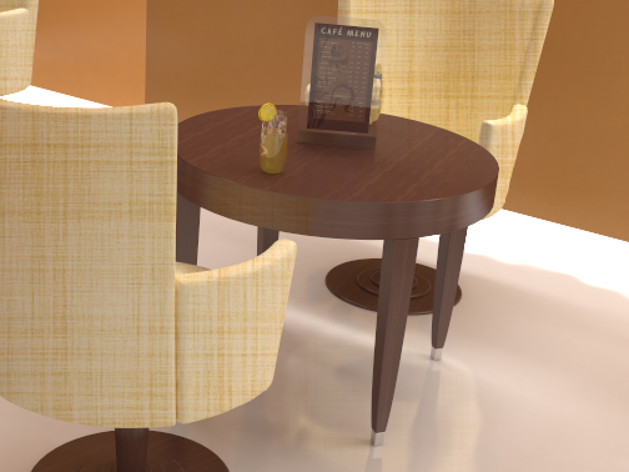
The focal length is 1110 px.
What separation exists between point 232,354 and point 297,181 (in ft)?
1.97

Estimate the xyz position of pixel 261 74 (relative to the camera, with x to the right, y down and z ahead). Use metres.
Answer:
(-0.23, -0.70, 4.88)

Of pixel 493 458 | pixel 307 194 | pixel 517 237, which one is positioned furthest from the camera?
pixel 517 237

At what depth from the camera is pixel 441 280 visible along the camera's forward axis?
324cm

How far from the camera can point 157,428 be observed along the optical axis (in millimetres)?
2845

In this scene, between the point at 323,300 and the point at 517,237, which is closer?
the point at 323,300

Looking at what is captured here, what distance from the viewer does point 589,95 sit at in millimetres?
4124

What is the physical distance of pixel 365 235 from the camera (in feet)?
8.50

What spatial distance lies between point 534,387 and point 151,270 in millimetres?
1581

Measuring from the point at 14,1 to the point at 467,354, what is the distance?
252 cm

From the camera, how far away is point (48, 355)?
2116 millimetres

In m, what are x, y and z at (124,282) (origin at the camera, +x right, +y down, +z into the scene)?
(-0.35, 0.09, 2.02)

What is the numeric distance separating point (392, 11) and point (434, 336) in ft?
3.94

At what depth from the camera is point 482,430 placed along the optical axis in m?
2.97

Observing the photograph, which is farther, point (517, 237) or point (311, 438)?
point (517, 237)

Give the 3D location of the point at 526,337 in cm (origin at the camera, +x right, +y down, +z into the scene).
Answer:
(68, 33, 354)

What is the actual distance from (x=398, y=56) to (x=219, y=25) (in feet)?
4.23

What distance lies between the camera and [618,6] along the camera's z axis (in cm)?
399

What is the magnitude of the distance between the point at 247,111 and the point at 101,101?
235 cm

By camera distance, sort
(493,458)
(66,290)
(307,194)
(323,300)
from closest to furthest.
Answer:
(66,290)
(307,194)
(493,458)
(323,300)

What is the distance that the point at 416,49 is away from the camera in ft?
12.8

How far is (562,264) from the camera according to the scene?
4195 millimetres

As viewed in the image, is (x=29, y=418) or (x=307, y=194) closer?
(x=307, y=194)
